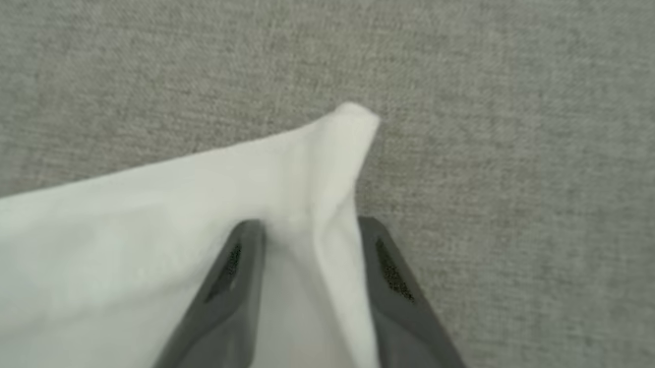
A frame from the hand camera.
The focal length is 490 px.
<question>From where this photo was taken, how far away is point (x=489, y=16), in centimeters?</question>
<answer>11 centimetres</answer>
<question>Looking at this photo, what's the depth of point (x=442, y=58), in centimeters?</question>
<answer>11 centimetres</answer>
<question>Any idea how far point (x=113, y=276) is from point (x=5, y=282), in centimeters?</question>
<answer>2 centimetres</answer>
